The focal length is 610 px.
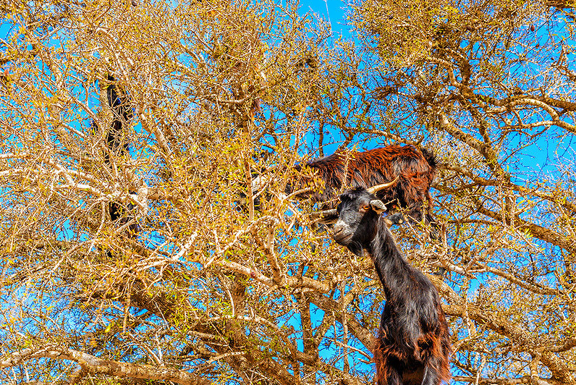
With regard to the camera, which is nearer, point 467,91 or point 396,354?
point 396,354

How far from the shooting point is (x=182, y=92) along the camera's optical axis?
22.9 ft

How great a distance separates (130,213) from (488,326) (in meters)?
4.31

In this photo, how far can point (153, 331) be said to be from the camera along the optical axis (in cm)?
666

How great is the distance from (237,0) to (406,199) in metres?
3.22

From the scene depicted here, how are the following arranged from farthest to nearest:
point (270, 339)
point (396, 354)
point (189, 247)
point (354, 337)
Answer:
point (354, 337), point (270, 339), point (396, 354), point (189, 247)

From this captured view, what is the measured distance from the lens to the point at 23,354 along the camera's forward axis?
5.67 m

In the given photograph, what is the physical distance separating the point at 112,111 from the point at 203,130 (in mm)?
1358

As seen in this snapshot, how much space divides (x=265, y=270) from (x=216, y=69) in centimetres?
293

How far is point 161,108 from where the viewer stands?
6.20 meters

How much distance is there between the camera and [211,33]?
7.34 meters

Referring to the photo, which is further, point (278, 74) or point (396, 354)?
point (278, 74)

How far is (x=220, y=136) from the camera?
660 centimetres

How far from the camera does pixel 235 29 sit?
712 centimetres

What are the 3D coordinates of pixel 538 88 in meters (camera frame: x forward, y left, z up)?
(8.33, -3.25, 1.35)

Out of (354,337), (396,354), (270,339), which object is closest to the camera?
(396,354)

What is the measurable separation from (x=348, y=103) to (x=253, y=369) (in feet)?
12.6

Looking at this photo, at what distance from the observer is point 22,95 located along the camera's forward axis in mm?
5731

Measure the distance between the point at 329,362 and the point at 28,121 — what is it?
4.79 m

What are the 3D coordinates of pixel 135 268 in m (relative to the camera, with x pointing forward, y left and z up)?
(4.20, 1.06, -0.53)

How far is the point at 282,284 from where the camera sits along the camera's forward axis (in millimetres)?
4810

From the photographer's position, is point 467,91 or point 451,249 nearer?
point 451,249

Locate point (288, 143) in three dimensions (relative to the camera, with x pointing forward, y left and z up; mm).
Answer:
(6227, 2, 491)
